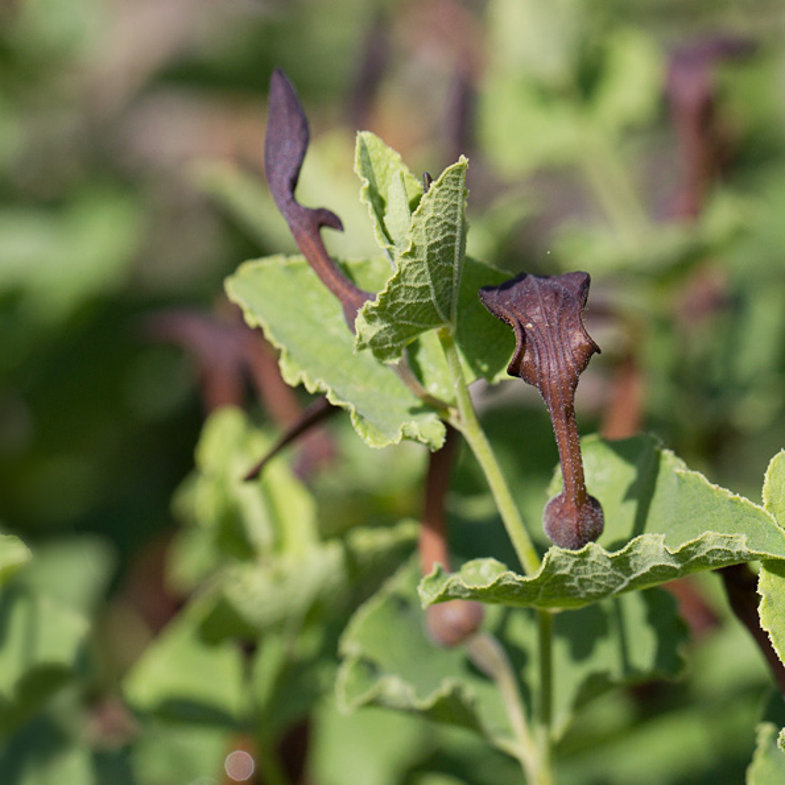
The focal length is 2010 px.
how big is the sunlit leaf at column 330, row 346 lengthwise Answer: around 30 millimetres
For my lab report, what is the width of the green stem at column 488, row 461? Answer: 2 millimetres, roughly.
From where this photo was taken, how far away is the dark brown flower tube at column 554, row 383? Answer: 206 millimetres, roughly.
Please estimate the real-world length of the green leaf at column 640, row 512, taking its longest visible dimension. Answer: Maybe 37 millimetres.
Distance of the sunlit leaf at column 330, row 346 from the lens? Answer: Close to 235 millimetres.
